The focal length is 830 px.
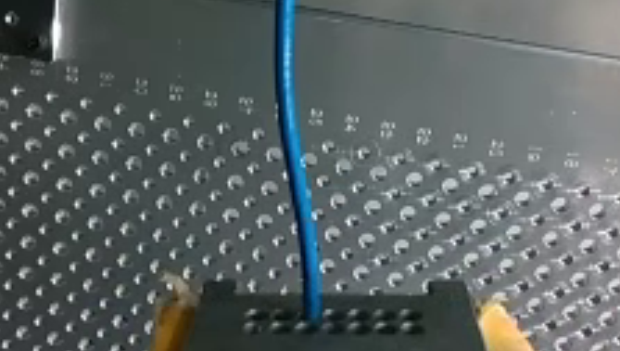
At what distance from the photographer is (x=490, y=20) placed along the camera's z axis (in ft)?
1.43

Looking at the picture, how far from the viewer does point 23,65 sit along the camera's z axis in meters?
0.48

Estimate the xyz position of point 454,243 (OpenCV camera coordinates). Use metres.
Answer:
(0.081, 0.038, 0.468)

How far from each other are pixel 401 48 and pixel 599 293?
0.575 feet

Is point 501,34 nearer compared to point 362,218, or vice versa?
point 501,34

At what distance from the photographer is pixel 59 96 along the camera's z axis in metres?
0.48

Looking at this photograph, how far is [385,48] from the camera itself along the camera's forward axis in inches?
17.62

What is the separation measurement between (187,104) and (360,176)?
0.10m

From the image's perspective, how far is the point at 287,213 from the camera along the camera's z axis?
1.565 feet

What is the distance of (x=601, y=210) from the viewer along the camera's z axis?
1.492 ft

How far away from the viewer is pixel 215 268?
1.610 ft

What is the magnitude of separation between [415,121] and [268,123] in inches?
3.20

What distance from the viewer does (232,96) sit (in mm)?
465

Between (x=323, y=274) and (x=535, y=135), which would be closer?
(x=535, y=135)

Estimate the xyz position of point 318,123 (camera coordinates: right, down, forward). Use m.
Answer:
(0.005, -0.028, 0.462)

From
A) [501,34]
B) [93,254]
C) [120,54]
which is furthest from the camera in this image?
[93,254]

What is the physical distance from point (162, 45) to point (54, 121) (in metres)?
0.08
